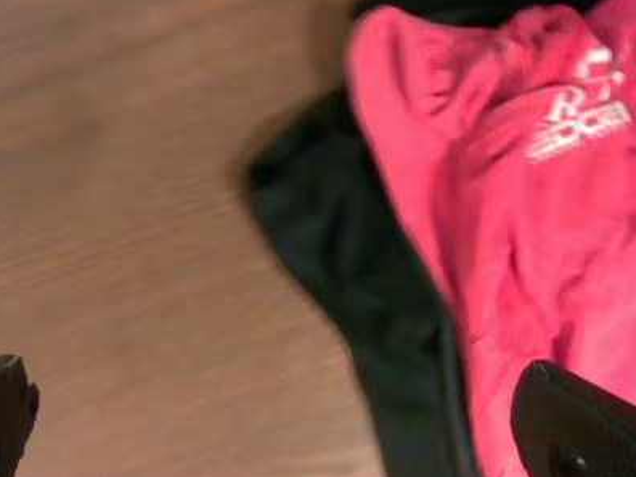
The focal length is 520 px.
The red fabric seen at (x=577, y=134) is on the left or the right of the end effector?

right

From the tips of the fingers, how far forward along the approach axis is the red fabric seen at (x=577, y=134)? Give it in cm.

24.3 cm

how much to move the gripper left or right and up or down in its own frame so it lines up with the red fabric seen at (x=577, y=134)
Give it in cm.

right 19.1 cm / down 3.0 cm

